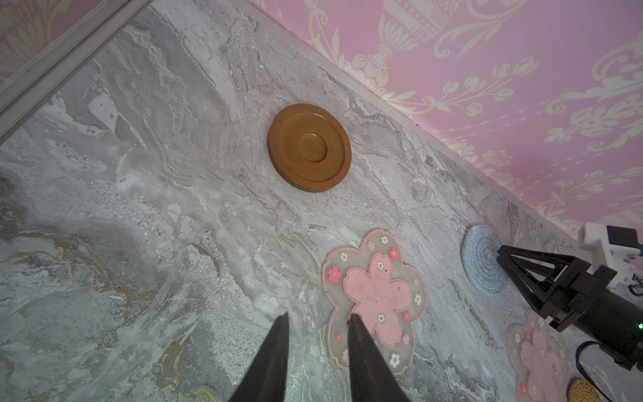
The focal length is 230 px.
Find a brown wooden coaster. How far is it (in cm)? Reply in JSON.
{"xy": [309, 144], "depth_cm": 28.6}
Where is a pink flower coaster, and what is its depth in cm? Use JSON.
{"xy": [373, 286], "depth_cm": 27.8}
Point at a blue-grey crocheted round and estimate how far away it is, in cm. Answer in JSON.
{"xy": [485, 272], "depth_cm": 35.6}
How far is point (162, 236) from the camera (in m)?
0.21
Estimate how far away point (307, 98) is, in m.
0.31
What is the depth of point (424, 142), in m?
0.38
